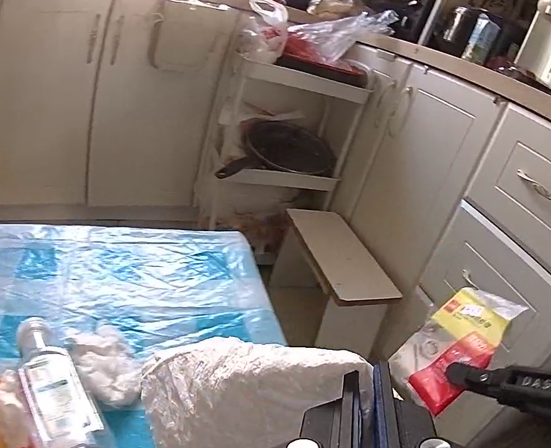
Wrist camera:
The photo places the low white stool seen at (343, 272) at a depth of 0.848m.
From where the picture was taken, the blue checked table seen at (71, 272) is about 0.405m away.
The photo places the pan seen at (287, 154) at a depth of 1.097m.
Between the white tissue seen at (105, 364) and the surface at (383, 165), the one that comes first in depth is the white tissue seen at (105, 364).
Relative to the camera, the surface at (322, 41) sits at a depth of 0.944m.
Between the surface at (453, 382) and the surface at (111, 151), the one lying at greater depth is the surface at (111, 151).
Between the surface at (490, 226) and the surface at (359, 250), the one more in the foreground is the surface at (490, 226).
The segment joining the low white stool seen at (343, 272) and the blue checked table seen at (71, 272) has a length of 0.599m.
